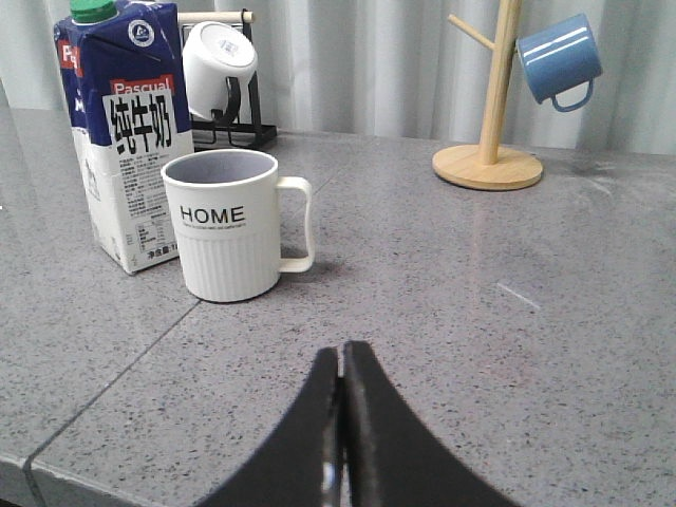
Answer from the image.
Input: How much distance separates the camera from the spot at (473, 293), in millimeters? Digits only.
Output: 402
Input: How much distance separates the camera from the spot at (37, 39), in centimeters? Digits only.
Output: 94.4
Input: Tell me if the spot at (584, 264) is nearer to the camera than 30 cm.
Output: no
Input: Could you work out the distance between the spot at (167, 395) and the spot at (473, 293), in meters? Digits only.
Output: 0.232
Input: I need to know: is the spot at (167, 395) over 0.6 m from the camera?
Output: no
